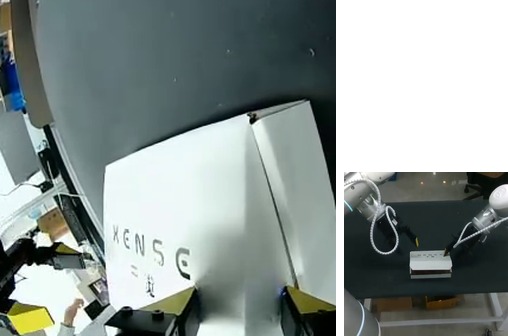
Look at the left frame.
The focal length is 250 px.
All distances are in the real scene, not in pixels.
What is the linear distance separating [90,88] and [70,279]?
3332 mm

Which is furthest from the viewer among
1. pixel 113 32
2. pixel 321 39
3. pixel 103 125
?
pixel 103 125

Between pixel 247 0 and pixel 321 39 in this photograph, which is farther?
pixel 247 0

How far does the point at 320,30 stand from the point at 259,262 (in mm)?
101

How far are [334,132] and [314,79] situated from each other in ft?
0.084

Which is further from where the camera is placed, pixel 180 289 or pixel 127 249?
pixel 127 249

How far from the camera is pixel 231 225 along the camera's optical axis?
3.72 inches

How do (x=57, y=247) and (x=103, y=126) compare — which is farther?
(x=103, y=126)

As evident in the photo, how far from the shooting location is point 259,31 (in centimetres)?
10.3

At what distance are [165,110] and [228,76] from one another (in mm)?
72

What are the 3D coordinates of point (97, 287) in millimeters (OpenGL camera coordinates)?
(-993, -1463, -2898)

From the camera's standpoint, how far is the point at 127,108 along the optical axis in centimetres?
24.9

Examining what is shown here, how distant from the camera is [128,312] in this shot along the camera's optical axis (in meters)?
0.084

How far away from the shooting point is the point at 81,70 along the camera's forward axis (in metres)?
0.332

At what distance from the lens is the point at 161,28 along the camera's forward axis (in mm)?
162

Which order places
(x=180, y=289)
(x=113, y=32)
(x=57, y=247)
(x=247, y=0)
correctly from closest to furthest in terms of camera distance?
1. (x=247, y=0)
2. (x=180, y=289)
3. (x=113, y=32)
4. (x=57, y=247)

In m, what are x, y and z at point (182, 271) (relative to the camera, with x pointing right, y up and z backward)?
(0.006, -0.053, -0.122)

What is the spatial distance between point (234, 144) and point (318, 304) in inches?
2.85

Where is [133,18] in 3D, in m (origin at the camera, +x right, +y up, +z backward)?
(-0.038, 0.125, -0.184)

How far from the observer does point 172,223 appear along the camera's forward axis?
131mm

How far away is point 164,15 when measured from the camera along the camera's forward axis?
0.504ft

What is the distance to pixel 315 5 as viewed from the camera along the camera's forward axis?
75mm

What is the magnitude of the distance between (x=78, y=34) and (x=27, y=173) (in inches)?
111.16
